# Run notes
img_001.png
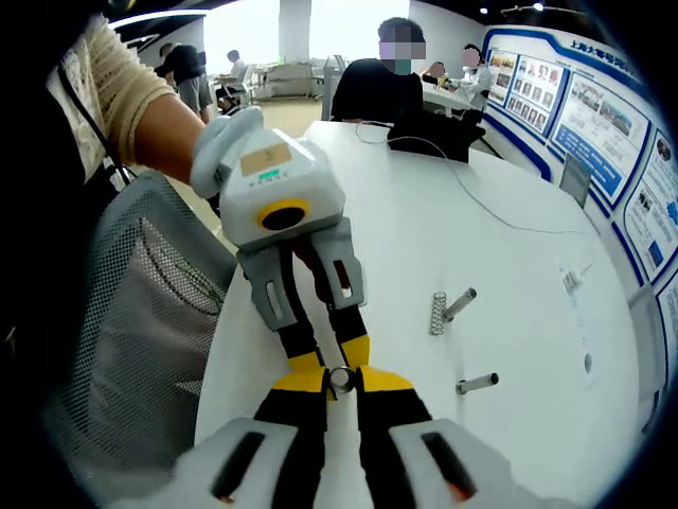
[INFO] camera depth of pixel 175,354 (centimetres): 20.2
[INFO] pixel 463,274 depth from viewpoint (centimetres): 27.3
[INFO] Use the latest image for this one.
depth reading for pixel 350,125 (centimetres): 56.2
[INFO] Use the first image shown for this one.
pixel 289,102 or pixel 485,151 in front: pixel 485,151
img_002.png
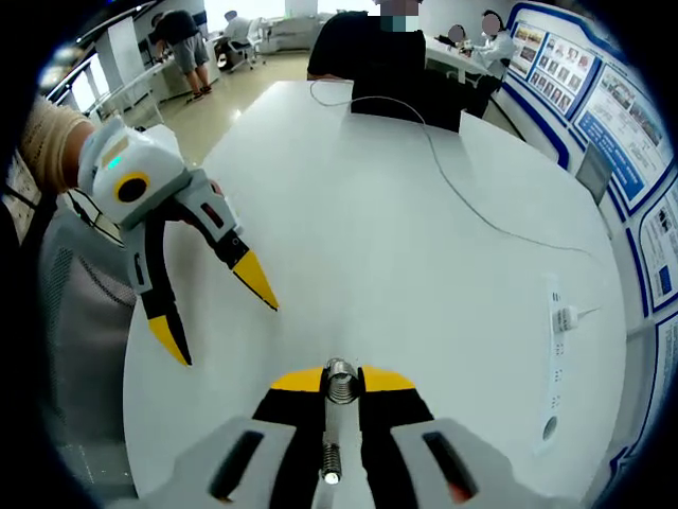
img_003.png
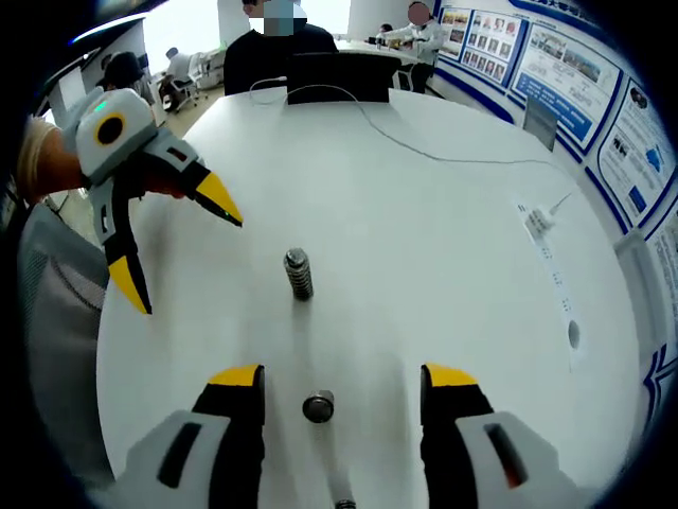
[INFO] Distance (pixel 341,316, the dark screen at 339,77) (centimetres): 45.5
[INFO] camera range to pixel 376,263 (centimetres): 19.5
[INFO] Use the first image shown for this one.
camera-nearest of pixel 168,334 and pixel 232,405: pixel 232,405
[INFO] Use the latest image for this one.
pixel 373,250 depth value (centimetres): 20.1
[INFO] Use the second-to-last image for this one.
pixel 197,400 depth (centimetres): 15.5
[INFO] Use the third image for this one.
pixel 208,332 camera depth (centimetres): 15.2
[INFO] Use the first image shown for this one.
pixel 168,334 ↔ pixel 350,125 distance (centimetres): 64.8
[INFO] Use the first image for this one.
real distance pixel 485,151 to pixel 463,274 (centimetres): 339.0
